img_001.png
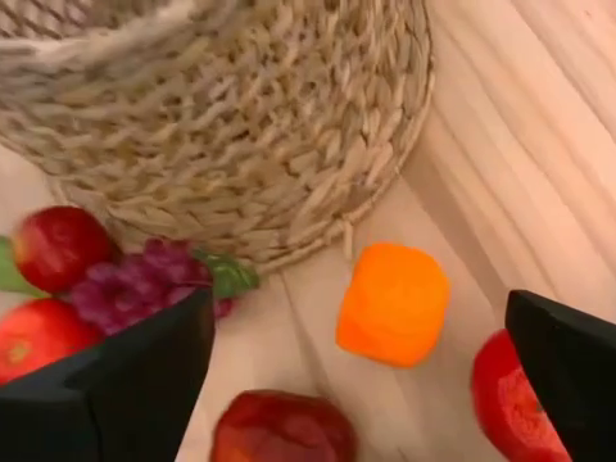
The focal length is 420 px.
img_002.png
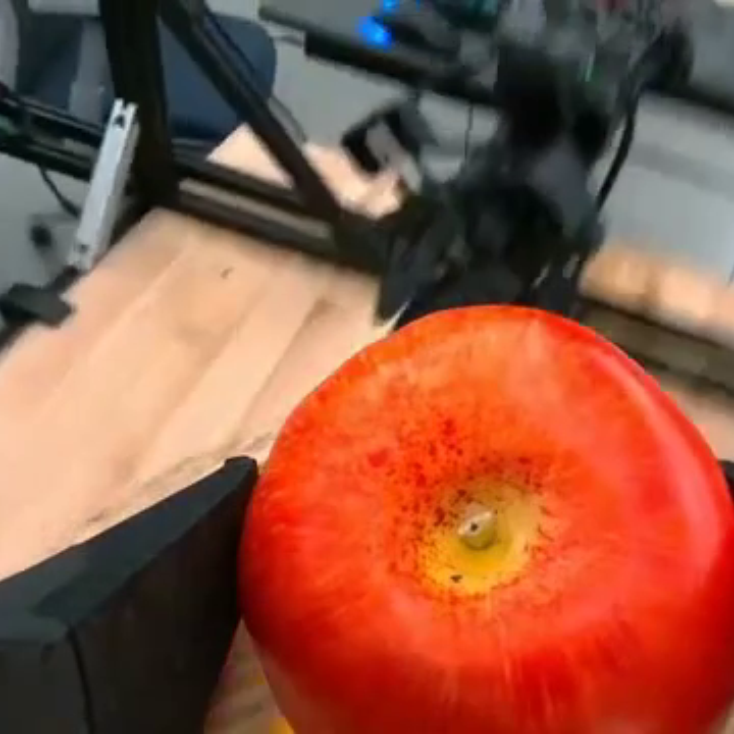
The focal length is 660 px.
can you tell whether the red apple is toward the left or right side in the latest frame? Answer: Right.
